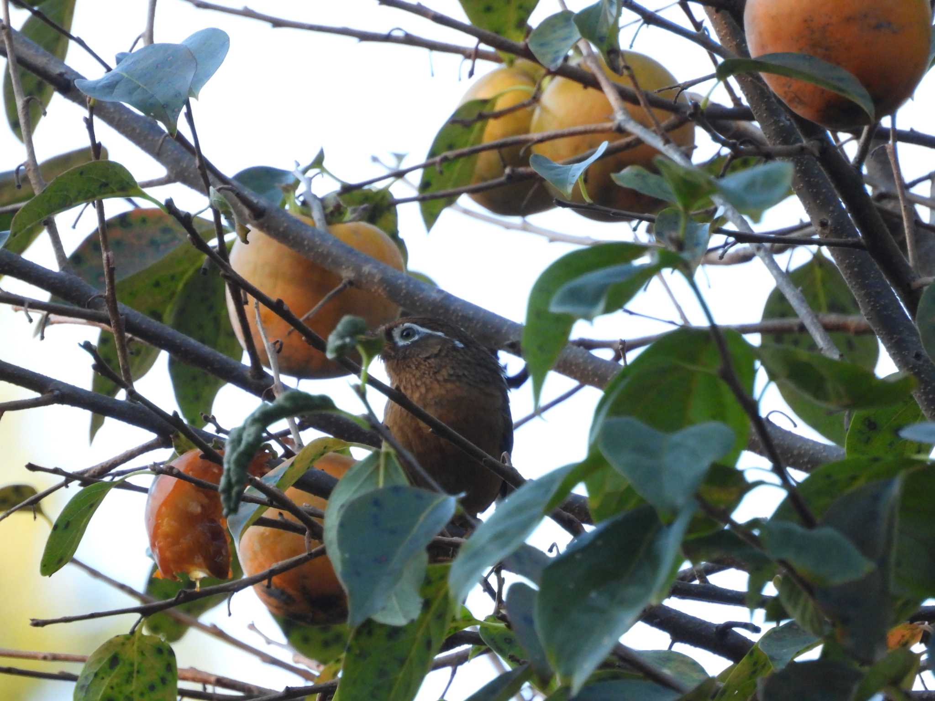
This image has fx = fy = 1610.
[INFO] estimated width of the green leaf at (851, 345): 53 millimeters.
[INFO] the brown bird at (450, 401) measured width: 55 millimeters.
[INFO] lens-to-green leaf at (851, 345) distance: 741 millimeters.
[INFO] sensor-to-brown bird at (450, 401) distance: 696 millimeters.
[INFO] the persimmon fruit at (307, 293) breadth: 72 millimeters.
